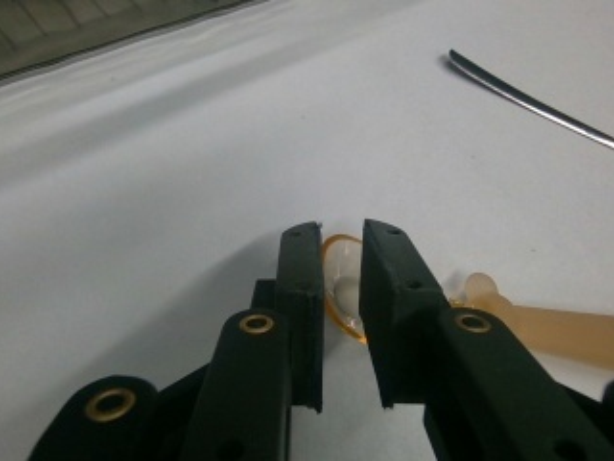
From where this photo was taken, how far away is pixel 593,98? Roughly is fine. Tell me briefly. Around 8 inches.
Kindly provide the distance between pixel 233,48 and pixel 227,385. Roughly is fine. Tell me briefly. 5 inches
pixel 236,241 vs pixel 423,302, which is further away
Tell me briefly. I'd go with pixel 236,241.
Figure out whether pixel 227,385 or pixel 233,48 is nearer the camera. Tell me briefly. Pixel 227,385 is closer.
distance camera pixel 94,148
Roughly is fine. Tell me briefly. Roughly 5 inches from the viewpoint.
Range to pixel 350,310? Roughly is fine. Tell me briefly. Estimated at 4 inches.
How far apart, point to point, are pixel 350,310 and pixel 94,148? Roughly is fine. Tell me briefly. Roughly 3 inches.
